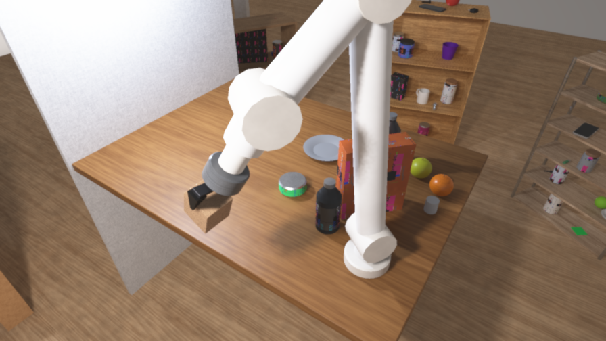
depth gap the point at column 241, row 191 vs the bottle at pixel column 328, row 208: 7.8 inches
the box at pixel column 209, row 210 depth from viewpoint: 24.7 inches
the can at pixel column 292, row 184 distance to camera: 44.1 inches
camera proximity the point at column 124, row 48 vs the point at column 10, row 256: the point at column 124, row 48
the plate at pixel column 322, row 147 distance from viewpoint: 52.1 inches
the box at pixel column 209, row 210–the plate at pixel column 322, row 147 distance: 29.4 inches
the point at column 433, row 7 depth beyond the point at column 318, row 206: 46.0 inches
